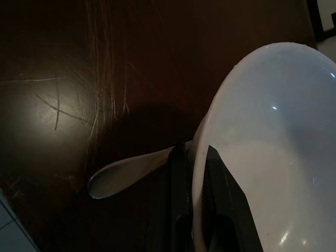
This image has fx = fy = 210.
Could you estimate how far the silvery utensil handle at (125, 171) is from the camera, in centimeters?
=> Roughly 11.0 centimeters from the viewpoint.
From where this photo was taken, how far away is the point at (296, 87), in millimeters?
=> I'd say 129 millimeters.
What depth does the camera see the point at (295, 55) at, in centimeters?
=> 11.1 centimeters or so.
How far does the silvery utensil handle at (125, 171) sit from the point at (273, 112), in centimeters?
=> Roughly 9.9 centimeters.
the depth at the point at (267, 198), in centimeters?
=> The point at (267, 198) sits about 13.6 centimeters away.
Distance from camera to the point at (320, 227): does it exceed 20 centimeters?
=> Nope.
